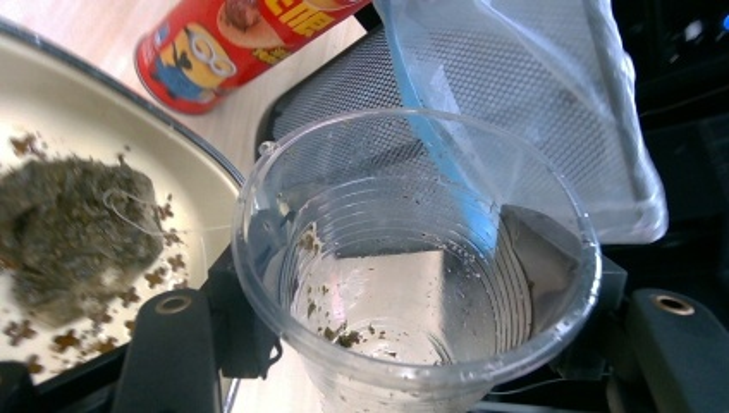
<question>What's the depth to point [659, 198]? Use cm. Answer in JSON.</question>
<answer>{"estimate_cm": 18.7}</answer>
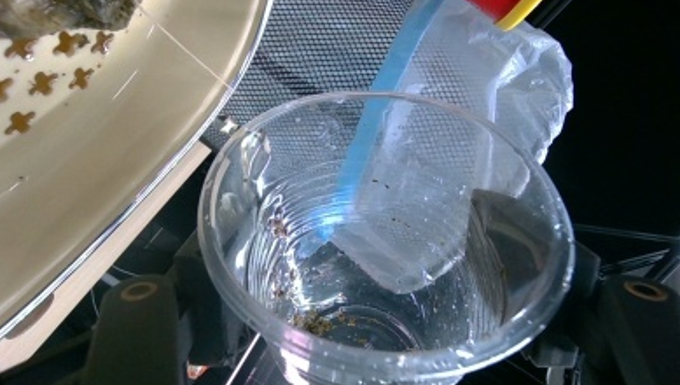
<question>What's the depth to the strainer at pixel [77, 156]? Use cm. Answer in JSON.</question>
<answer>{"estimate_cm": 10.5}</answer>
